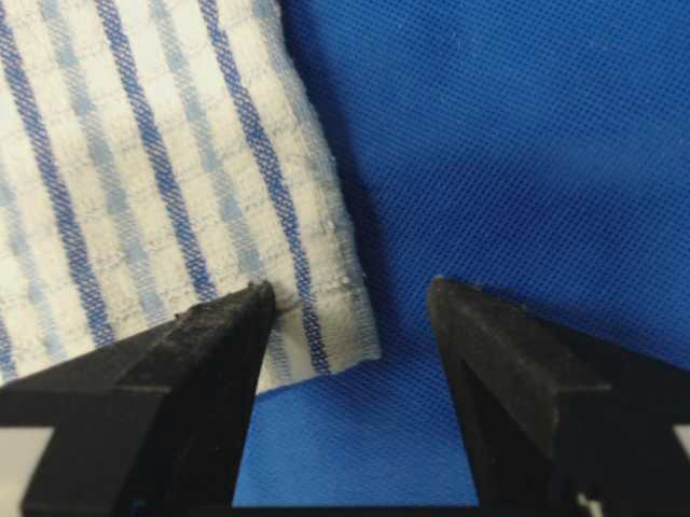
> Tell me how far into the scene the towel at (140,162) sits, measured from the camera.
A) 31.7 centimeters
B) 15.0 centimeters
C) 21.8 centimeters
B
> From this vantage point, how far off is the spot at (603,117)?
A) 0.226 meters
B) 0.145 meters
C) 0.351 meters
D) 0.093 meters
B
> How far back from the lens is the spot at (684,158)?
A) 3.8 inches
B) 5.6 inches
B
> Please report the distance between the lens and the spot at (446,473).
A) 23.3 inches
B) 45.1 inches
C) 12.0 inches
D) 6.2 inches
D
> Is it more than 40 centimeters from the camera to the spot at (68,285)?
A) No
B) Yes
A
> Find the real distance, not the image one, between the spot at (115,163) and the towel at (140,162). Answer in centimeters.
0.6 centimeters
